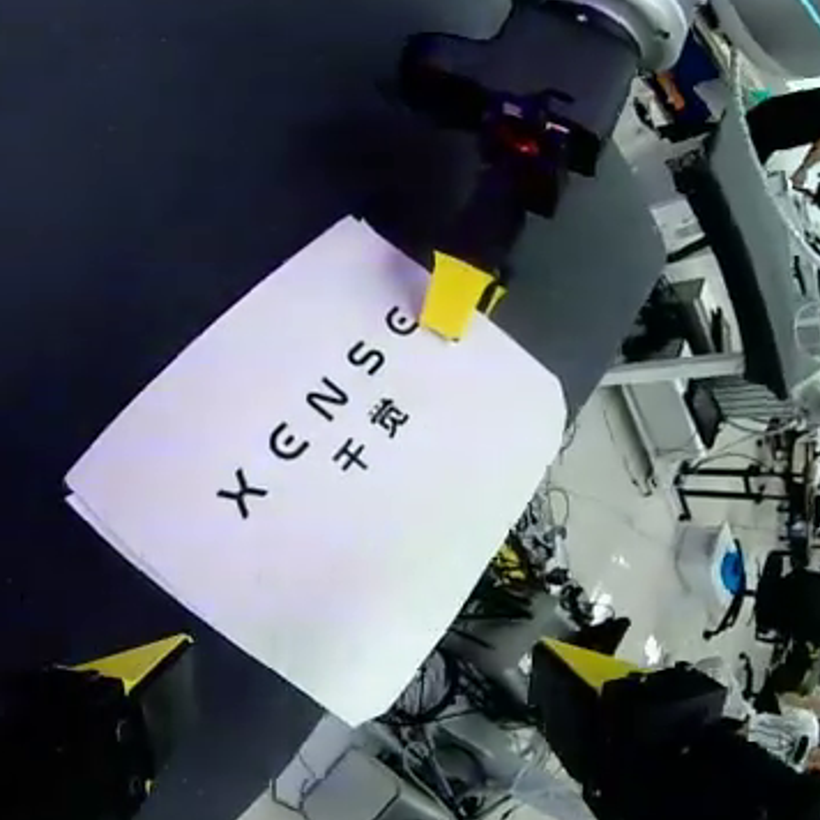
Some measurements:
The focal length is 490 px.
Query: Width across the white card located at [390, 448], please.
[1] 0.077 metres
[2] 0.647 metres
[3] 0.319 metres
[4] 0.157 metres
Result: 4
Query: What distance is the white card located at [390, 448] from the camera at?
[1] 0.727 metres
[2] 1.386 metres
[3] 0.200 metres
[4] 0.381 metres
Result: 3
